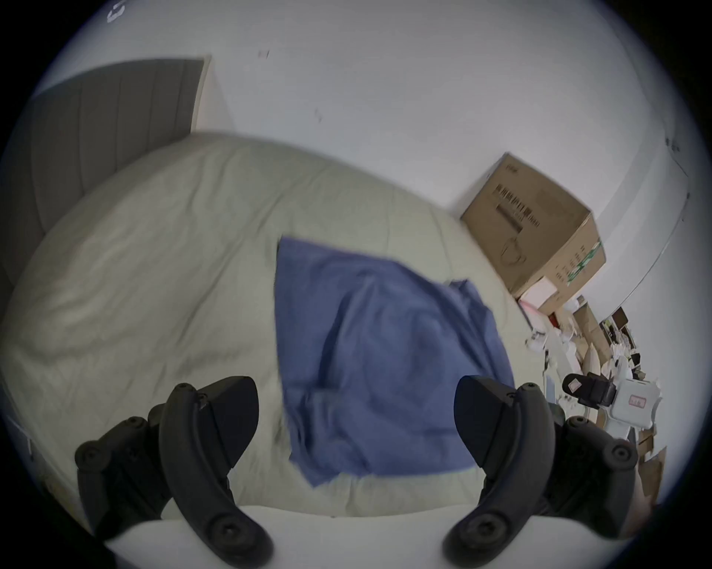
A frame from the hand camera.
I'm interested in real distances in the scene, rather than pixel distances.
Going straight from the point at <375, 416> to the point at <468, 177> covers 117.9 cm.
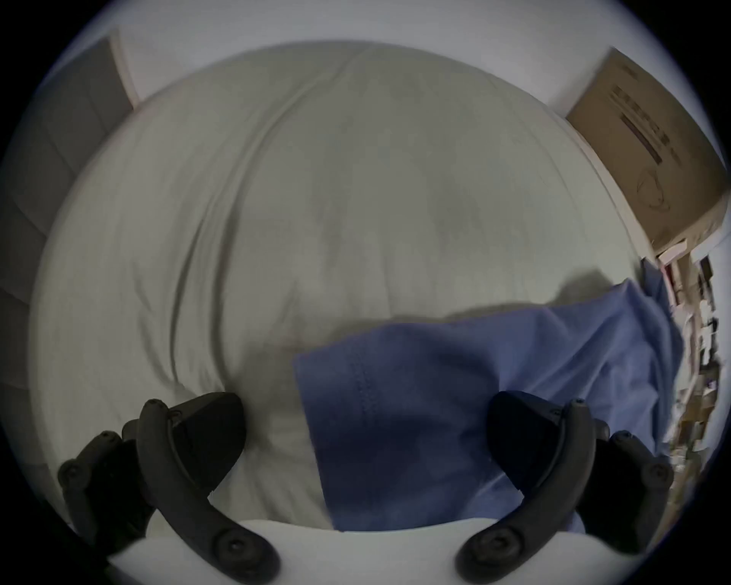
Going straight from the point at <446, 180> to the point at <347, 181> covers 5.1 cm.
